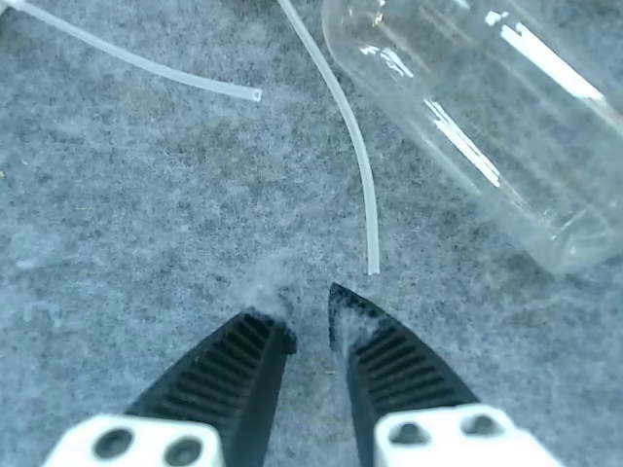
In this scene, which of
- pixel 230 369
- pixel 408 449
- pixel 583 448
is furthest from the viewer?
pixel 583 448

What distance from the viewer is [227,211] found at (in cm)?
13.5

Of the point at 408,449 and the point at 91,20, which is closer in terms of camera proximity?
the point at 408,449

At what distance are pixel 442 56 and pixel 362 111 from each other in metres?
0.029

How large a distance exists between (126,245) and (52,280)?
1.02 inches

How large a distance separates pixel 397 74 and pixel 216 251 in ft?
0.253

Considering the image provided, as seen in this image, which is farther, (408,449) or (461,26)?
(461,26)

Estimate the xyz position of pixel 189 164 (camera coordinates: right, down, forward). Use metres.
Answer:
(-0.038, -0.021, 0.137)

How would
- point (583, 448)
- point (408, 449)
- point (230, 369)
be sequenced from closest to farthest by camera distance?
point (408, 449) → point (230, 369) → point (583, 448)

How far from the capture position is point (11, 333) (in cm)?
13.7

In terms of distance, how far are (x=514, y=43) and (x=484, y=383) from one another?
10.1 cm

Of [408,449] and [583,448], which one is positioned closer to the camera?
[408,449]

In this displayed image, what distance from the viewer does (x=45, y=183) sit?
0.140m

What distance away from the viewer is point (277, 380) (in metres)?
0.113

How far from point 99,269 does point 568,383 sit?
143mm

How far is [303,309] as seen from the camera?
0.434 feet

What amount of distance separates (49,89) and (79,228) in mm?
46

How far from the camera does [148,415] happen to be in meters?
0.081

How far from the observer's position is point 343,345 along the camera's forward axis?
112 millimetres

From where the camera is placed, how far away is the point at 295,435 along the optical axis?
130 mm

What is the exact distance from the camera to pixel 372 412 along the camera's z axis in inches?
3.49

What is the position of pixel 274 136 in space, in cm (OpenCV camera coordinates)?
(-1.1, -2.9, 13.5)

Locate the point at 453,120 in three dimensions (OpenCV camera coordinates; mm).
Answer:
(42, -33, 132)
